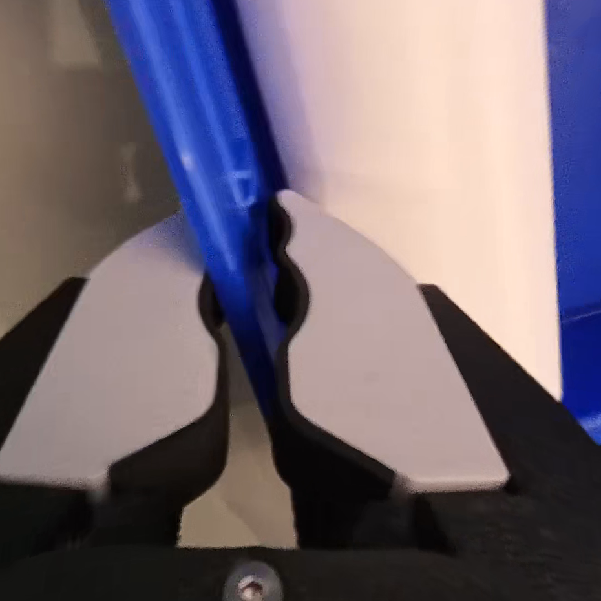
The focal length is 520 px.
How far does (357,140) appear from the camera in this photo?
0.12 metres

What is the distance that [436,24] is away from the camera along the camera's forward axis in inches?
4.17

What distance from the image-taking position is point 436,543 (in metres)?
0.07

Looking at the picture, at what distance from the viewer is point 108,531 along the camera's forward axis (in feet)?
0.20

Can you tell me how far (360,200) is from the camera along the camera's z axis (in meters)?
0.13

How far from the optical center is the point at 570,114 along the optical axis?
7.50 inches

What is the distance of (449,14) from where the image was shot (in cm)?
10.6

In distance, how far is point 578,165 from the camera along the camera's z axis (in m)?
0.20
